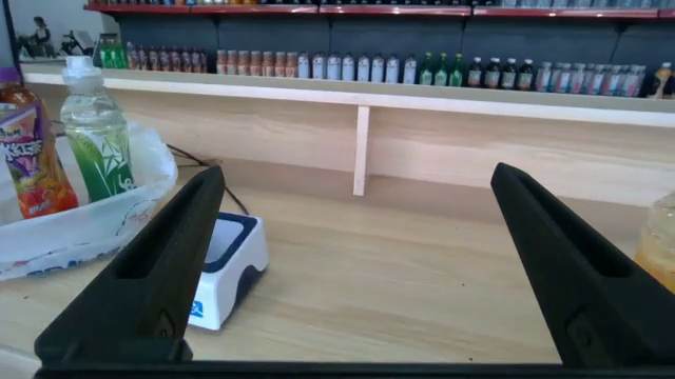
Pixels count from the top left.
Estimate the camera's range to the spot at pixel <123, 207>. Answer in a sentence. Measured from the camera, the spot at pixel <123, 207> is 43.2 cm away.
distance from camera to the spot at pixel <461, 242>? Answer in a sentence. Along the camera's viewing axis, the spot at pixel <461, 242> is 47.2 cm out.
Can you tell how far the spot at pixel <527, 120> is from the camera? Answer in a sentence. The scene depth at the spot at pixel <527, 120> is 55.9 cm.
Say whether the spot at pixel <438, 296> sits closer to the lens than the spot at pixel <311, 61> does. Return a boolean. True
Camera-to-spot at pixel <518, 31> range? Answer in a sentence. Looking through the camera, the spot at pixel <518, 31> is about 176.0 cm away.
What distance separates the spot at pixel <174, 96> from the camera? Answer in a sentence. The camera is separated from the spot at pixel <174, 96> by 73.8 cm.
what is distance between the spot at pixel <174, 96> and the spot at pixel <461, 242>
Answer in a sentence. distance from the spot at pixel <174, 96> to the spot at pixel <461, 242> is roughly 64.6 cm
